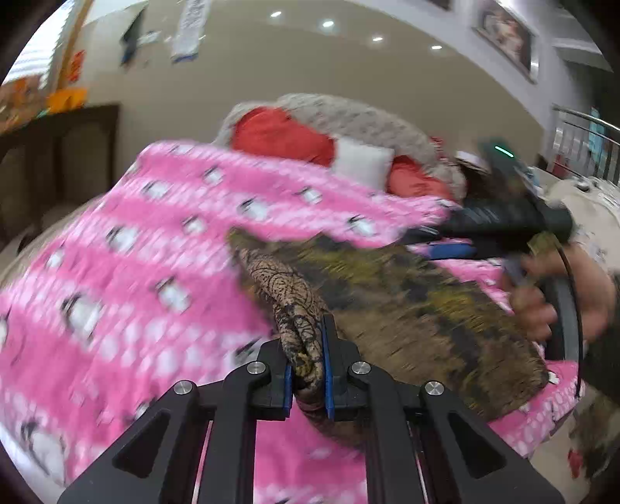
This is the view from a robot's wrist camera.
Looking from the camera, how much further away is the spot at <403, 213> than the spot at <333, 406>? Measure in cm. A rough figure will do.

51 cm

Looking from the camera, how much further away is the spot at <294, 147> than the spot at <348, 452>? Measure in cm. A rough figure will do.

71 cm

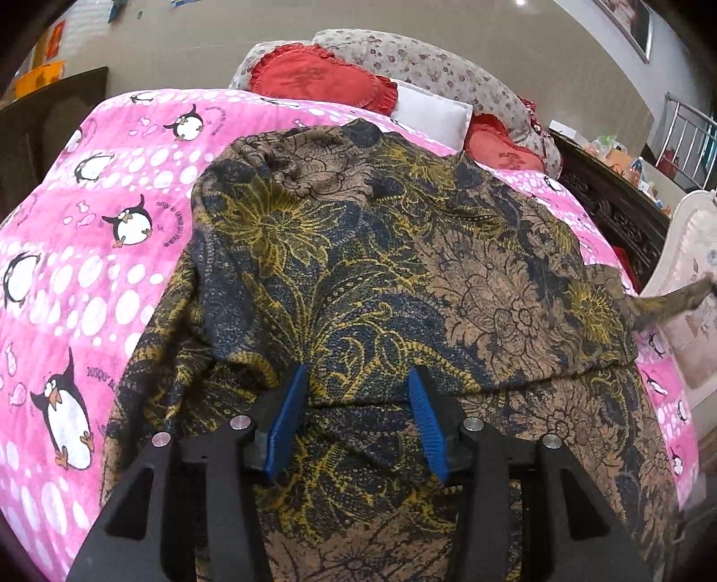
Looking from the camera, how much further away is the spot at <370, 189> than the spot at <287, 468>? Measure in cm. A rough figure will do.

12 cm

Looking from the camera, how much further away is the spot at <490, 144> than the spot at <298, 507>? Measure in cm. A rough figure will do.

68 cm

